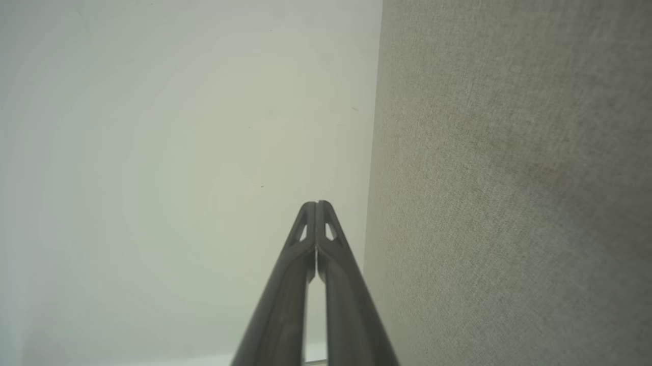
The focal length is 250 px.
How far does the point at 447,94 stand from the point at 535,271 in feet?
0.45

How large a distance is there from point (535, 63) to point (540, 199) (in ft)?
0.21

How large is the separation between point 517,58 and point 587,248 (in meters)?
0.10

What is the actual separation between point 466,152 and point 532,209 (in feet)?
0.20

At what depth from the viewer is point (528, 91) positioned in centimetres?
12.1

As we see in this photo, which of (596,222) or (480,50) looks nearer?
(596,222)

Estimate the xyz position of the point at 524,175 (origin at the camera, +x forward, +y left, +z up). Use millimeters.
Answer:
(128, -103, 14)

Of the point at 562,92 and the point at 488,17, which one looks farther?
the point at 488,17

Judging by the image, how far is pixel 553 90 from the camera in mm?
109

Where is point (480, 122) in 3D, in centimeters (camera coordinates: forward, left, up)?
(15.8, -9.8, 5.1)

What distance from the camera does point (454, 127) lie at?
18.5 cm

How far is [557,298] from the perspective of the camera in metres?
0.11

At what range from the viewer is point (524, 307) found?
130 mm

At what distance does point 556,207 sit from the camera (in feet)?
0.37

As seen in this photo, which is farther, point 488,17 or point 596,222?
point 488,17

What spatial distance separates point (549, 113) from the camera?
0.11 metres

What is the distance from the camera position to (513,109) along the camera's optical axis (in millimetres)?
132

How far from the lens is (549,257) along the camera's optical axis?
0.12 metres

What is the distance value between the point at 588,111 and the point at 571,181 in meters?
0.03

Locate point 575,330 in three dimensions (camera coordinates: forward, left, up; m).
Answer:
(0.103, -0.108, -0.056)

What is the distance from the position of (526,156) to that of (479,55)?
2.91 inches
